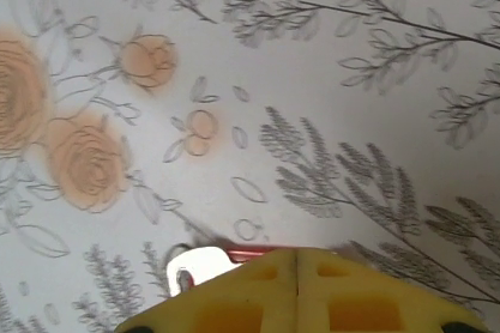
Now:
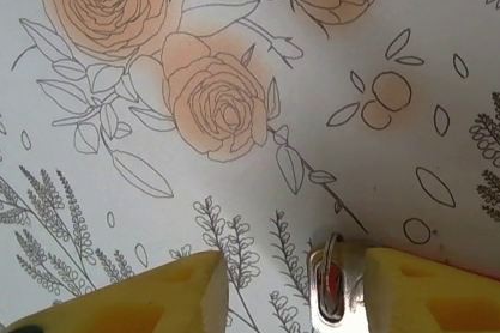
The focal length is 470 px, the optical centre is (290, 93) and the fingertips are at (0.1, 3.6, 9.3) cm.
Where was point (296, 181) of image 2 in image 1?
[153, 213]
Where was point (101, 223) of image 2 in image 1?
[16, 294]
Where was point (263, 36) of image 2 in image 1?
[110, 107]
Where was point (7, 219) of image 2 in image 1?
out of view
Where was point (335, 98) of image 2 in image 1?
[166, 140]
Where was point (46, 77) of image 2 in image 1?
out of view
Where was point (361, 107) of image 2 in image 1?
[184, 142]
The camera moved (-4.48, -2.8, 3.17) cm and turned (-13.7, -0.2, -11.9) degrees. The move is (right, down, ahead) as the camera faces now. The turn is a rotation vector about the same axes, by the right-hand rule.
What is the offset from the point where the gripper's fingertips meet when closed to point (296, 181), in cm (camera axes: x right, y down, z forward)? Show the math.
In image 1: (153, 213)
Lens distortion: small
Without the rotation = (153, 213) rotated by (13.7, 0.2, 11.9) degrees = (148, 69)
Parallax in x = 148 - 296 = -148 px
Pixels from centre = 148 - 290 = -142 px
Depth = (focal length · move right - pixels from centre · move ahead) / parallax = (470 · (-4.48) - (-142) · 3.17) / (-148) = (-2105.6 - (-450.14)) / (-148) = -1655.46 / (-148) = 11.2 cm
Right of the camera = (x - centre x) · depth / focal length = (296 - 290) · 11.2 / 470 = 0.1 cm
Down from the camera = (y - centre y) · depth / focal length = (181 - 93) · 11.2 / 470 = 2.1 cm
From the fingertips = (right, down, depth) - fingertips = (0.1, 2.1, 11.2) - (0.1, 3.6, 9.3) = (0.0, -1.5, 1.9) cm
Between the fingers? no
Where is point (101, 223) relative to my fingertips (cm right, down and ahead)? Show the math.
In image 1: (16, 294)
Lens distortion: small
Without the rotation = (16, 294) rotated by (13.7, 0.2, 11.9) degrees = (11, 116)
Parallax in y = 116 - 223 = -107 px
Pixels from centre = 116 - 93 = 23 px
Depth = (focal length · move down - pixels from centre · move ahead) / parallax = (470 · (-2.8) - 23 · 3.17) / (-107) = (-1316 - 72.91) / (-107) = -1388.91 / (-107) = 13.0 cm
Right of the camera = (x - centre x) · depth / focal length = (101 - 290) · 13.0 / 470 = -5.2 cm
Down from the camera = (y - centre y) · depth / focal length = (223 - 93) · 13.0 / 470 = 3.6 cm
From the fingertips = (right, down, depth) - fingertips = (-5.2, 3.6, 13.0) - (0.1, 3.6, 9.3) = (-5.3, 0.0, 3.7) cm
Between the fingers? no
